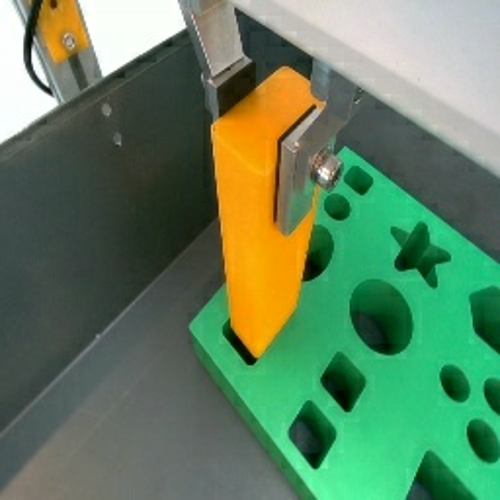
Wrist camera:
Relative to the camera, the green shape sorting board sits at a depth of 23.4cm.
